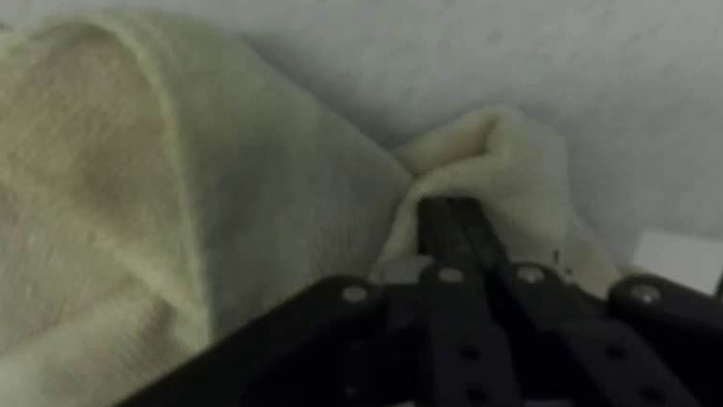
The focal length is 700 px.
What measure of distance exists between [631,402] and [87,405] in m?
0.115

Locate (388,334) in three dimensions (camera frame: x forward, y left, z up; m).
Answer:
(0.123, -0.004, -0.023)

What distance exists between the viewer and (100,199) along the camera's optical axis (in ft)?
0.489

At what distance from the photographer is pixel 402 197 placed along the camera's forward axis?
0.555ft

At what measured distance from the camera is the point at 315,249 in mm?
165

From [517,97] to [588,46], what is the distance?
0.078 ft

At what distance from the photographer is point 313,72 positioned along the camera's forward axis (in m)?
0.163

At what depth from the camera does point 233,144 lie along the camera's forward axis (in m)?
0.148

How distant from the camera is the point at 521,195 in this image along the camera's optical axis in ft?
0.537

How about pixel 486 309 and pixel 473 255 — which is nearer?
pixel 486 309

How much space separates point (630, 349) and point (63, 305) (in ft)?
0.384

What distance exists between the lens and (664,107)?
0.204 metres

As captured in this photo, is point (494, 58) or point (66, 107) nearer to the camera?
point (66, 107)

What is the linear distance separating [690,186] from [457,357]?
0.489ft

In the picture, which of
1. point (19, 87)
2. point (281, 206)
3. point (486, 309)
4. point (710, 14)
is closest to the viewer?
point (486, 309)

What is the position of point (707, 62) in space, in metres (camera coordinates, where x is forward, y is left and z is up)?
(0.203, -0.098, 0.040)

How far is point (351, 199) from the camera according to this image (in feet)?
0.538

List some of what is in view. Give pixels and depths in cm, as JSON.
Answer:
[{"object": "towel", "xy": [162, 221], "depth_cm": 15.3}]
